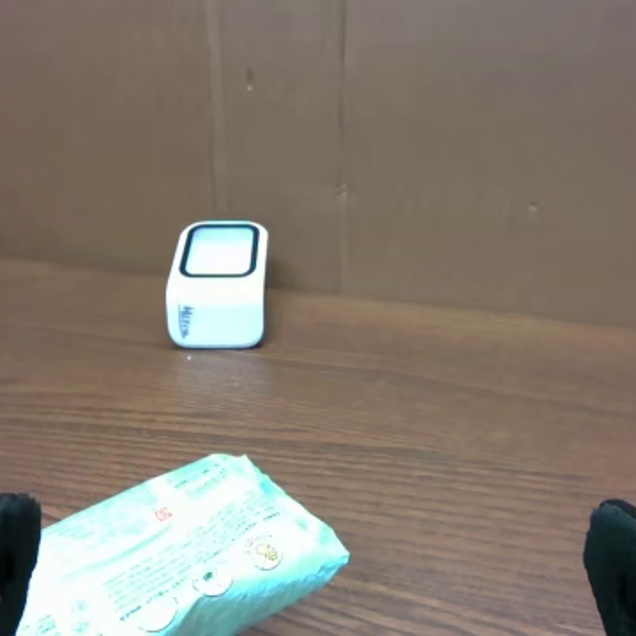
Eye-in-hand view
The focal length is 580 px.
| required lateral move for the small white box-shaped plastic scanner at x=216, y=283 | Left |
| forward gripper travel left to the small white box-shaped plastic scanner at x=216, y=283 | 41.5 cm |
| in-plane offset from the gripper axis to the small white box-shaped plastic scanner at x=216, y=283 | 9.2 cm left / 11.9 cm down |
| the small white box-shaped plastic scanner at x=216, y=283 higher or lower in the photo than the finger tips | Higher |
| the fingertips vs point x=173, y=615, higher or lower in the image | Higher |
